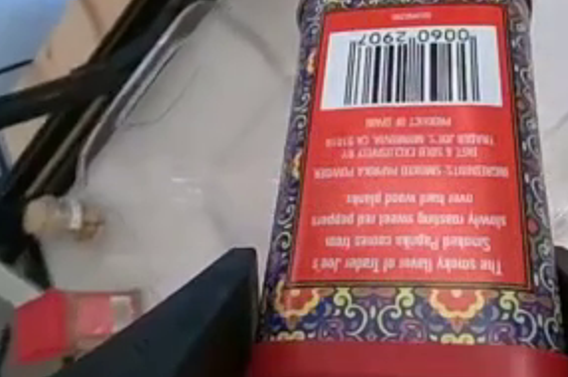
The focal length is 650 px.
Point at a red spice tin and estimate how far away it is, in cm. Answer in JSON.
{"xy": [414, 372], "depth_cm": 8.2}
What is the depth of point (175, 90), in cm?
58.4
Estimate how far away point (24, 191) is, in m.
0.68
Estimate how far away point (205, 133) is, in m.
0.55
